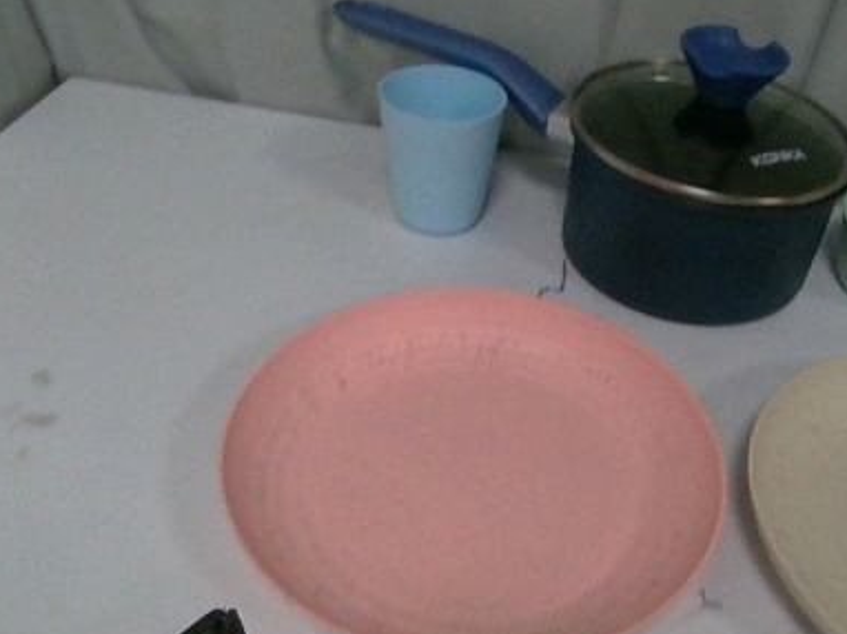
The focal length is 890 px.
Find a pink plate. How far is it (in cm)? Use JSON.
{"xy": [473, 475], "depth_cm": 41.7}
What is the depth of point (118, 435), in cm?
42.3
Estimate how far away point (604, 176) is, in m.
0.485
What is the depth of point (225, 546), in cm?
38.4
